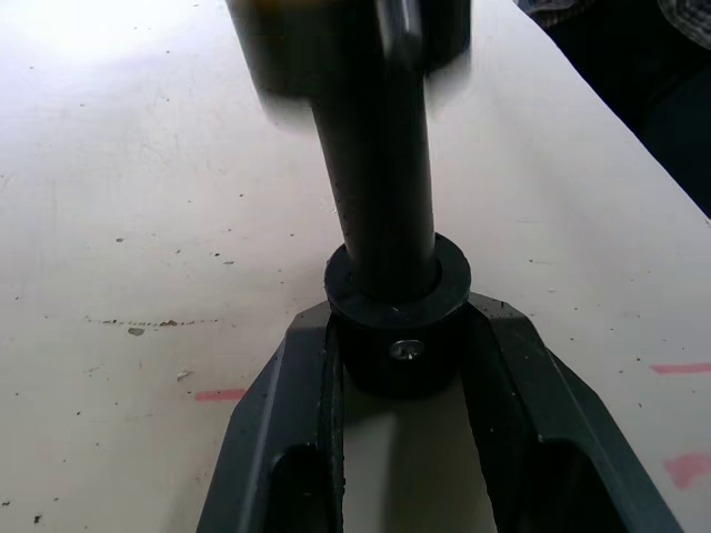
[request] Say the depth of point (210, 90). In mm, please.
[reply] Around 200 mm.
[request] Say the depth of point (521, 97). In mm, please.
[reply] Around 183 mm.
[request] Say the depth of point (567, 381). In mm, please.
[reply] Around 65 mm.
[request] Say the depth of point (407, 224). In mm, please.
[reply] Around 70 mm.
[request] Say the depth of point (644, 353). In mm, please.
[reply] Around 99 mm.
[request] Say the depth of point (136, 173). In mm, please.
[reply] Around 158 mm.
